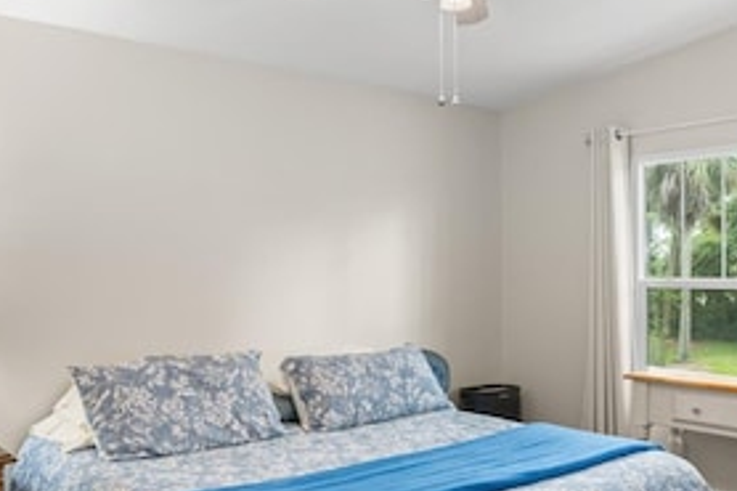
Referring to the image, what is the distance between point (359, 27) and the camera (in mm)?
3843

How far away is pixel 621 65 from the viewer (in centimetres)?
459

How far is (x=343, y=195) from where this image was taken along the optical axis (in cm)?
448

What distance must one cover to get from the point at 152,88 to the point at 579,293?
2694 millimetres

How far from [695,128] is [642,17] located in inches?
28.9

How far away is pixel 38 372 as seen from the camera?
3.39 m

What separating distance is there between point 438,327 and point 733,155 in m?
1.90

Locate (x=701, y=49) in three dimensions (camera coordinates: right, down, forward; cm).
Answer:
(176, -103, 430)

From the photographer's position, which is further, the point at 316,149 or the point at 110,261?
the point at 316,149

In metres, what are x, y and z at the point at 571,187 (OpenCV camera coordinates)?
(1.22, -0.35, 4.84)

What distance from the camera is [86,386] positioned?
3024 mm

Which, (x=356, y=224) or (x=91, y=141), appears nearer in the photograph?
(x=91, y=141)

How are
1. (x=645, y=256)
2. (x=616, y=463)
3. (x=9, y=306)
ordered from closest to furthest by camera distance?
(x=616, y=463), (x=9, y=306), (x=645, y=256)

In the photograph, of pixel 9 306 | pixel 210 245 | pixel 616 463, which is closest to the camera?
pixel 616 463

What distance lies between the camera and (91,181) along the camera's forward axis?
356cm

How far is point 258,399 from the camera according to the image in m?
3.35

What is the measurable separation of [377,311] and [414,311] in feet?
0.95

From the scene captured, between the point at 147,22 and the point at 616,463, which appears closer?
the point at 616,463

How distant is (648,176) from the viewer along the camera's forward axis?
467 centimetres

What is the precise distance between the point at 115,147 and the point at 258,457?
1.62 meters

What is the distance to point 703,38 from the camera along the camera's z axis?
4.27 metres

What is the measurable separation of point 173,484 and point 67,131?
175 cm

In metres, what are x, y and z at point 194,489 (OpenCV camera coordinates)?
(-0.55, 0.77, 2.46)
